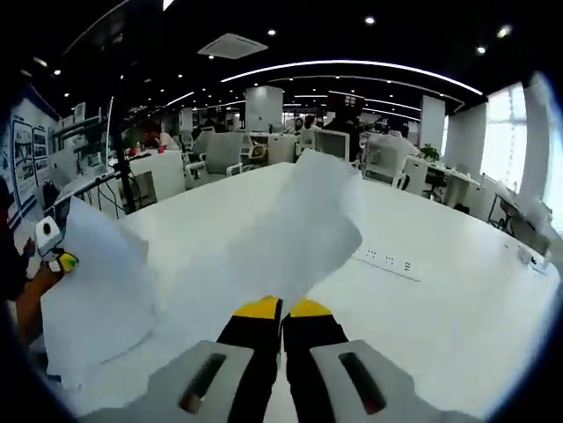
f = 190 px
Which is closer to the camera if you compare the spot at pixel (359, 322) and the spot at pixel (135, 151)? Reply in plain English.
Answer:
Depth-wise, of the spot at pixel (359, 322) and the spot at pixel (135, 151), the nearer is the spot at pixel (359, 322).
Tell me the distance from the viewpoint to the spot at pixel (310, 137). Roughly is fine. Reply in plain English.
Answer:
The spot at pixel (310, 137) has a depth from the camera of 333 centimetres.
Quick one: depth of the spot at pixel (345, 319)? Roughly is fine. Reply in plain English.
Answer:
In camera coordinates, the spot at pixel (345, 319) has a depth of 21 centimetres.
